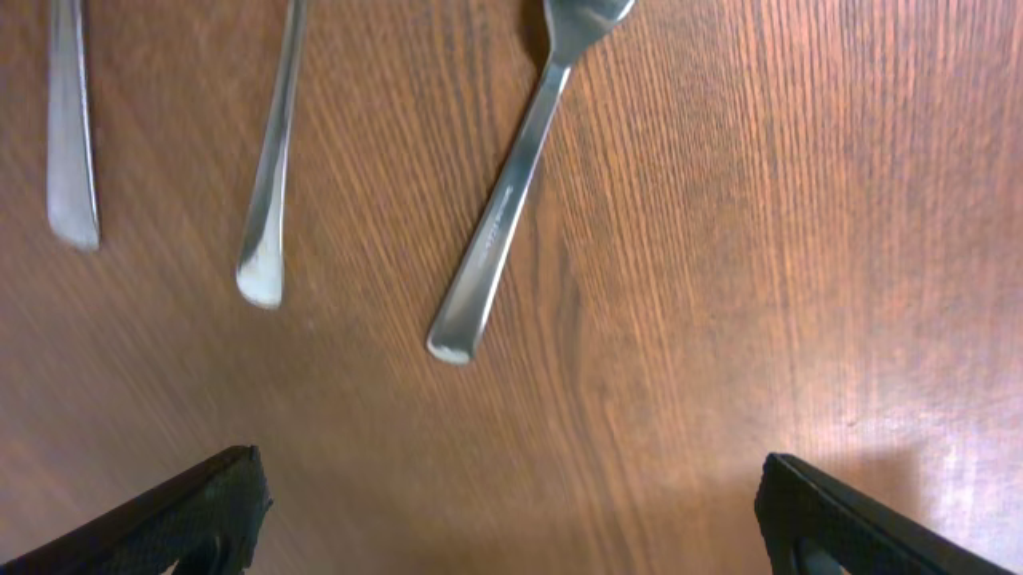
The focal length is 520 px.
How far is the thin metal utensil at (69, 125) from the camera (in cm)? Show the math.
Real size ≈ 1.5 cm
Edge pixels: (49, 127), (89, 124)
Size in pixels = √((89 − 49)² + (127 − 124)²) = 40 px
Depth = focal length × real size / size in pixels = 520 × 1.5 / 40 = 19.5 cm
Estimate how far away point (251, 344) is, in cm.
21.4
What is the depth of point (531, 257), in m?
0.191
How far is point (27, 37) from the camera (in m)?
0.173
